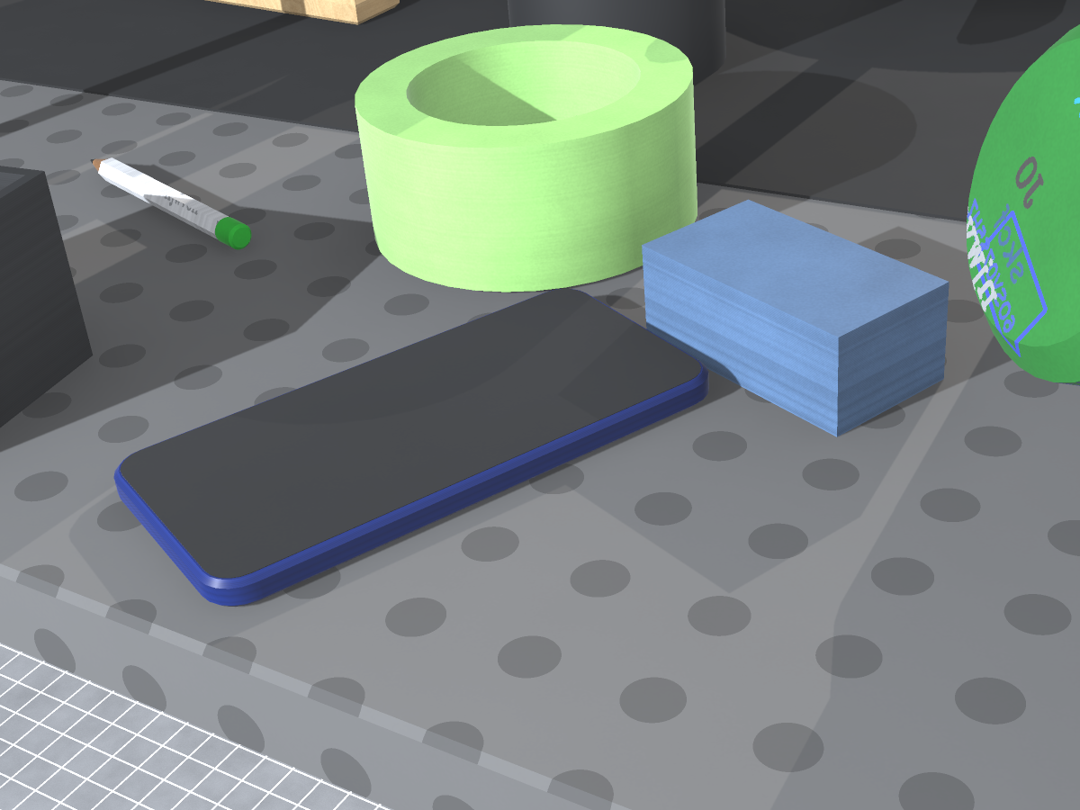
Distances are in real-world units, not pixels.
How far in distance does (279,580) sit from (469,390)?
8.6 cm

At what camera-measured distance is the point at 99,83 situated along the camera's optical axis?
27.58 inches

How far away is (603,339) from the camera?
45.7 centimetres

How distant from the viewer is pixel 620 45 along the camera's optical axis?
544 mm

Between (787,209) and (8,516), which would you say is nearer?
(8,516)

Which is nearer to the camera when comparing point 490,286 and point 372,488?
point 372,488

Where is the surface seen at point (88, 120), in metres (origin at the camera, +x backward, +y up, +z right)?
(-0.666, 0.117, -0.186)

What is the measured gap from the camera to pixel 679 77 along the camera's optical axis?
51.3 cm

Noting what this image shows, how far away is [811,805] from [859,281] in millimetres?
164

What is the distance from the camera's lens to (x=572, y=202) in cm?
48.8

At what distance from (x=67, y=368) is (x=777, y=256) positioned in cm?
21.1

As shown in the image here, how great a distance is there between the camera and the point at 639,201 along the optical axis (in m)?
0.499

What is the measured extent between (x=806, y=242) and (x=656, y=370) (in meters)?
0.057

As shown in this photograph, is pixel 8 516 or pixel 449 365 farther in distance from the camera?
pixel 449 365

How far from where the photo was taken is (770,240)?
1.487 ft

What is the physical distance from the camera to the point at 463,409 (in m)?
0.431

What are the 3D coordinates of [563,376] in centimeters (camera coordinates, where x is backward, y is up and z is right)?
(-44.2, 0.8, 0.7)

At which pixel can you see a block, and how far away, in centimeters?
[797,314], 41.6 centimeters
